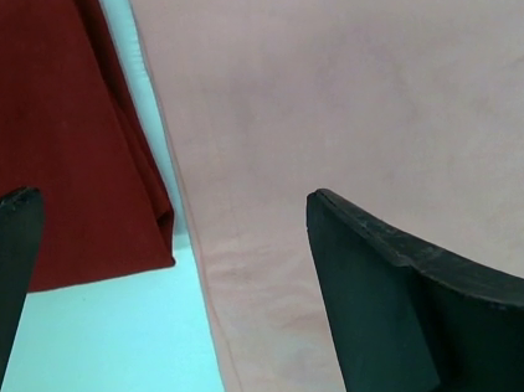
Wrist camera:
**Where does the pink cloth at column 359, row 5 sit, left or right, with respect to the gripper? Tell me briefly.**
right

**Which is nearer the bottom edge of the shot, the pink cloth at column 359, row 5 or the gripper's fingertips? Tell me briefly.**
The gripper's fingertips are closer to the bottom edge than the pink cloth at column 359, row 5.

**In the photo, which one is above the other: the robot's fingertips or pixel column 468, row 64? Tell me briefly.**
In the photo, pixel column 468, row 64 is above the robot's fingertips.

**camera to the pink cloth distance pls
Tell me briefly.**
24.1 cm from the camera.

